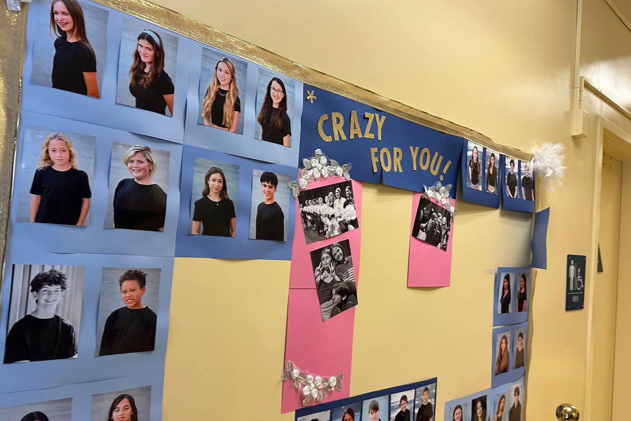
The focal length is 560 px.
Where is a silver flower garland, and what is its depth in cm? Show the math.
Position in the image: (317, 171)
Endpoints: (287, 184), (349, 163)
Span in pixels = √((349 − 287)² + (184 − 163)²) = 65 px
Actual span ≈ 15.9 cm
Depth = focal length × actual span / span in pixels = 560 × 15.9 / 65 = 137.0 cm
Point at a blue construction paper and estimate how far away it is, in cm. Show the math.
Position in the image: (98, 199)
Endpoints: (15, 189), (178, 206)
Span in pixels = √((178 − 15)² + (206 − 189)²) = 164 px
Actual span ≈ 30.5 cm
Depth = focal length × actual span / span in pixels = 560 × 30.5 / 164 = 104.1 cm
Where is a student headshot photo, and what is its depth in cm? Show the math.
Position in the image: (44, 312)
Endpoints: (31, 360), (55, 266)
Span in pixels = √((55 − 31)² + (360 − 266)²) = 97 px
Actual span ≈ 17.2 cm
Depth = focal length × actual span / span in pixels = 560 × 17.2 / 97 = 99.3 cm
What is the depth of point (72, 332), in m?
1.014
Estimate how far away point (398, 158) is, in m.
1.562
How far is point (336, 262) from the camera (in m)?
1.409
